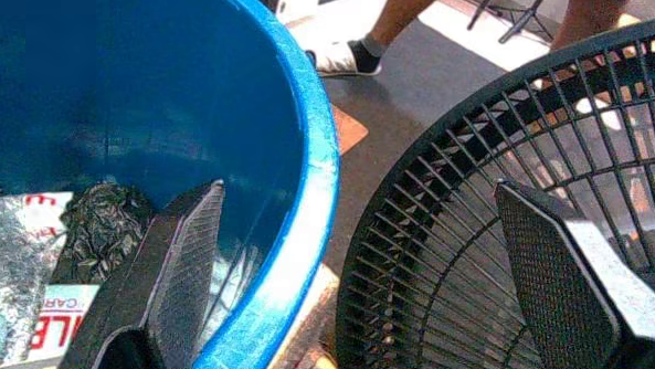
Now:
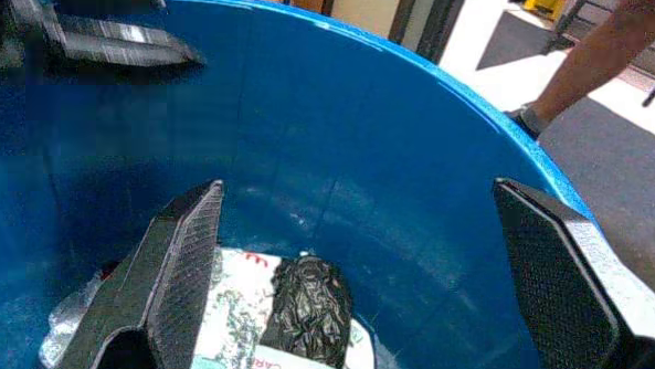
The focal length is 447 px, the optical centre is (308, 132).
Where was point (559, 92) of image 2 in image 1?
[391, 17]
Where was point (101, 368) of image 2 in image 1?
on the gripper
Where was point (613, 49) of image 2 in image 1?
out of view
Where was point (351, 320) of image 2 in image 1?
hidden
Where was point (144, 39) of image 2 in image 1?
out of view
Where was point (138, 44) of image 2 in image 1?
out of view
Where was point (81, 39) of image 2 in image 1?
out of view
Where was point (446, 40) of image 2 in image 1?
out of view
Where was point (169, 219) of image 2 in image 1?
on the gripper
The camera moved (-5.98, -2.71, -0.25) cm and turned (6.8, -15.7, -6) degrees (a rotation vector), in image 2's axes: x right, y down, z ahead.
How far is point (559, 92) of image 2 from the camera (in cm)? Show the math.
Same point in image 1: (391, 17)
Lens distortion: small
Corrected for the turn = (391, 17) rotated by (-6.8, 15.7, 6) degrees = (534, 81)
Parallax in x = 534 − 559 = -25 px
Pixels from centre = 534 − 308 = 226 px
Depth = (focal length × move right − pixels from centre × move ahead) ÷ parallax = (447 × (-5.98) − 226 × (-0.25)) ÷ (-25) = (-2673.06 − (-56.5)) ÷ (-25) = -2616.56 ÷ (-25) = 104.7 cm
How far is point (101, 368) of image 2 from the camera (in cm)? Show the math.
Same point in image 1: it moves with the camera, so can't triangulate
Estimated depth ≈ 6.2 cm
